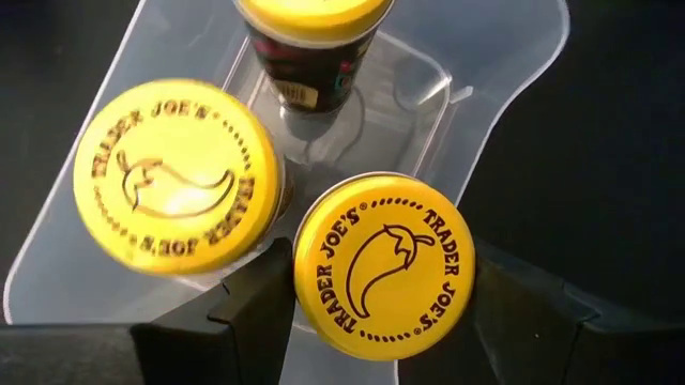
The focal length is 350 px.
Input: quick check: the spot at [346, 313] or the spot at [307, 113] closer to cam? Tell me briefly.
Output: Closer: the spot at [346, 313]
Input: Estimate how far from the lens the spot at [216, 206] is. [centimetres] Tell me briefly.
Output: I'd say 8 cm.
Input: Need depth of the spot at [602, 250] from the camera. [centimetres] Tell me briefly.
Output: Roughly 22 cm from the viewpoint.
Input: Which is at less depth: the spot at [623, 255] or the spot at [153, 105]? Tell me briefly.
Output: The spot at [153, 105] is nearer.
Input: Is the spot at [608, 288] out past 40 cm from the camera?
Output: No
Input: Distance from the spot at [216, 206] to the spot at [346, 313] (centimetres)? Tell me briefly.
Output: 4 cm
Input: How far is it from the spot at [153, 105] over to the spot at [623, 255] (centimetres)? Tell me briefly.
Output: Roughly 28 cm.
